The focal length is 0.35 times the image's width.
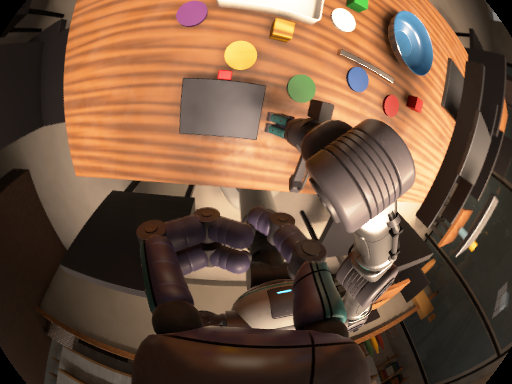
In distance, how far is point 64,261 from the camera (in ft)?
1.058

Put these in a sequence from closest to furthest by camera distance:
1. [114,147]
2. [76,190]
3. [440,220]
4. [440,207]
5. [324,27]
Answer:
[440,207] → [324,27] → [114,147] → [76,190] → [440,220]

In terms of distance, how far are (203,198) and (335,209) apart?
4.098ft

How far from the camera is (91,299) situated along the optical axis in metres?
1.143

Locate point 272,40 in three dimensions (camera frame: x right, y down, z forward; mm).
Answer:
(29, -269, 240)

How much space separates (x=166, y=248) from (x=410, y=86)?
57.3 centimetres

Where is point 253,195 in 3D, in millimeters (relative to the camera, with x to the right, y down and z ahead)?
(-10, 14, 704)

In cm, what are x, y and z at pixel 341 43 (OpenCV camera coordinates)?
(17.0, -29.5, 24.3)

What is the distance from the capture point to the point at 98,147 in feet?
0.957

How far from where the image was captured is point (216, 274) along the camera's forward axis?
1810 mm

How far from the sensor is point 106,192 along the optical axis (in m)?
1.122

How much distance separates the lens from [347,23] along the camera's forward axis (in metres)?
0.210

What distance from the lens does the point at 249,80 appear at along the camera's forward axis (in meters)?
0.279

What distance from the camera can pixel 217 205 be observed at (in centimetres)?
131.5

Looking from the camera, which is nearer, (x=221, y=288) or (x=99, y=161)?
(x=99, y=161)

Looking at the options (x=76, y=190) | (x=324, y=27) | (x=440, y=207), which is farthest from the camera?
(x=76, y=190)

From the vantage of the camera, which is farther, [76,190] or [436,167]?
[76,190]

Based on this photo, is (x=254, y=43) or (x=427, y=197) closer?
(x=427, y=197)

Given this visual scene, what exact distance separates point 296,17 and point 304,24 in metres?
0.030

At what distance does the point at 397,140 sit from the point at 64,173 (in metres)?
1.994

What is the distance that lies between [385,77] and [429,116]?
10.06 inches

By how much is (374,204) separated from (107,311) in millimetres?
2305

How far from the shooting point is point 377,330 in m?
1.326
